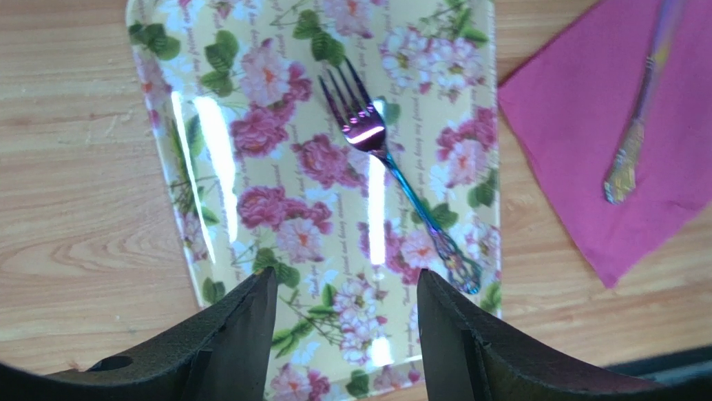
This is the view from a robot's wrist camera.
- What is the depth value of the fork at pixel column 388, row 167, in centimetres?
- Approximately 30.6 centimetres.
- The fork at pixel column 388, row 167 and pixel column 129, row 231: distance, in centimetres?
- 17.5 centimetres or so.
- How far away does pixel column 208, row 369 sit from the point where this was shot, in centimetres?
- 7.5 centimetres.
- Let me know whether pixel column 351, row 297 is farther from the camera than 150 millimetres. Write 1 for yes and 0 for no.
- 1
